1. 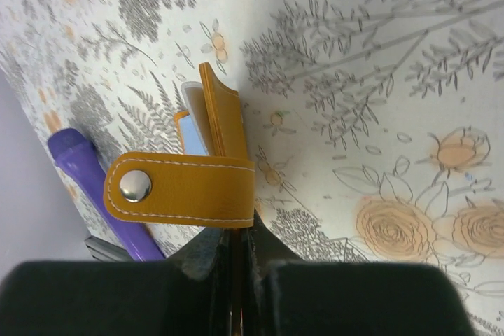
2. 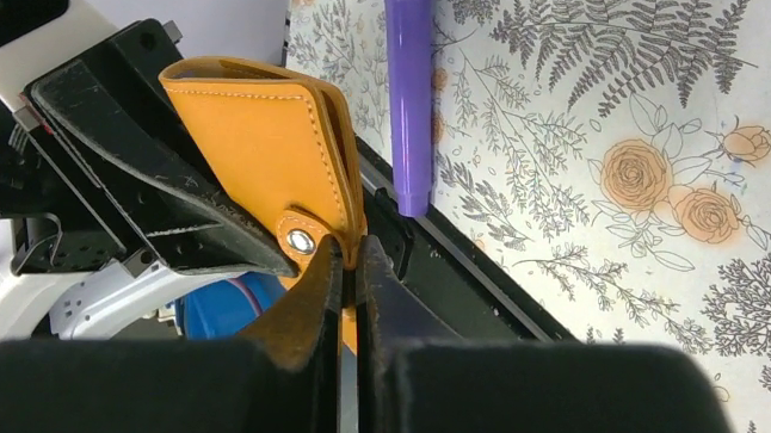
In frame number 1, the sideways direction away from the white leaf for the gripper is left.
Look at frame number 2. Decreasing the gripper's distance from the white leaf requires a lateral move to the right.
